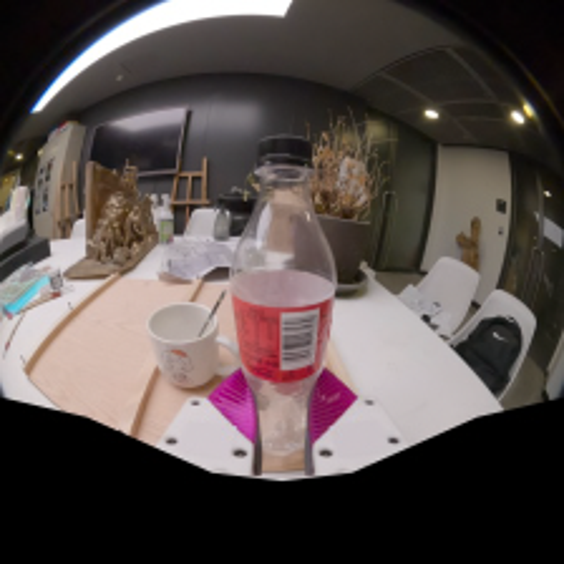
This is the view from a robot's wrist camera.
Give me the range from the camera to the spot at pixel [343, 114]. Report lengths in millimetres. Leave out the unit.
2229
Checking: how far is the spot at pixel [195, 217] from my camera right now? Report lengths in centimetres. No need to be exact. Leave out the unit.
170
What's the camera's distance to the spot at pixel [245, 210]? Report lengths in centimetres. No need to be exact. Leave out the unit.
216
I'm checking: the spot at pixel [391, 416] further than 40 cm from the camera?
Nope
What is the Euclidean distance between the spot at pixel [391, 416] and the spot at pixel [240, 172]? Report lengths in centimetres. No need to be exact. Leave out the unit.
258
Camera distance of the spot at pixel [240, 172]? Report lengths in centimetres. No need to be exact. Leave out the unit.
228
